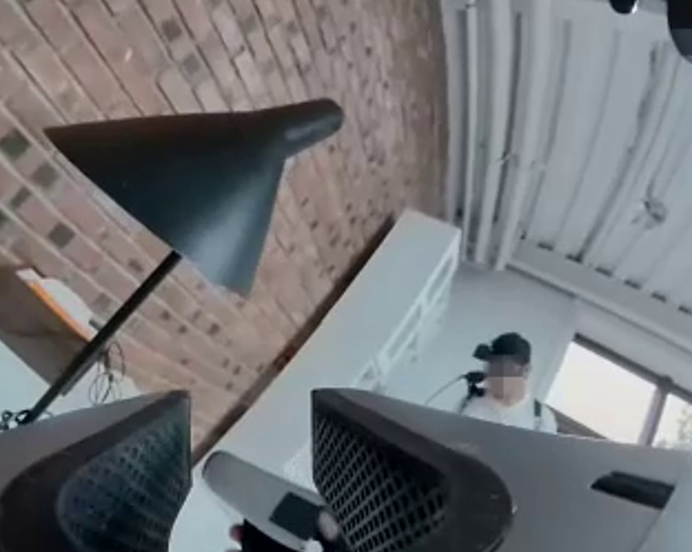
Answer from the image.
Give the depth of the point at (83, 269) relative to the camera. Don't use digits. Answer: fifty-one centimetres
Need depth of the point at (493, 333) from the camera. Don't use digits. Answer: two hundred forty centimetres
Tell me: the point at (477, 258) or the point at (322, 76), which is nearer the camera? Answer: the point at (322, 76)
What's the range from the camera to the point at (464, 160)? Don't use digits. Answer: one hundred ninety-two centimetres
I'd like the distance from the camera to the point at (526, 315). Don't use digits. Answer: two hundred forty-four centimetres
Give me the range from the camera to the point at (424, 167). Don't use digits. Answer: one hundred sixty-nine centimetres
